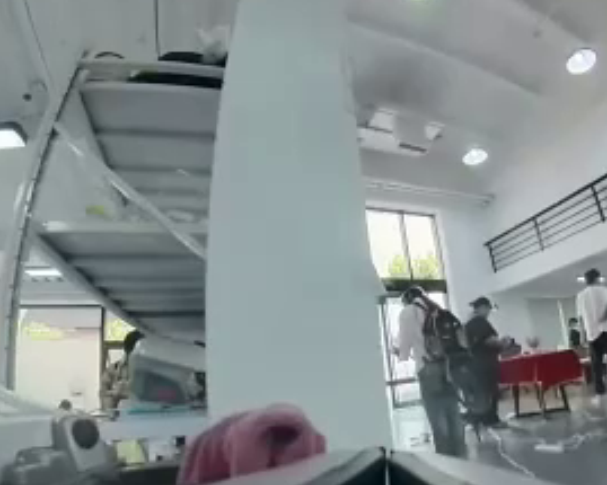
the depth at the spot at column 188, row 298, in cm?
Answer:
140.1 centimeters.
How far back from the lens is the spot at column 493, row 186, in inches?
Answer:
295.7 inches.
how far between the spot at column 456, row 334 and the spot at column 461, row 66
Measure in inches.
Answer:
202.6 inches.
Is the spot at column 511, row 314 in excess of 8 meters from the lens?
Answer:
No.
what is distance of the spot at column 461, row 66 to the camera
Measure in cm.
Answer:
540.6 centimeters.
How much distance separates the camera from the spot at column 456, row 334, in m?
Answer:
2.509 meters.
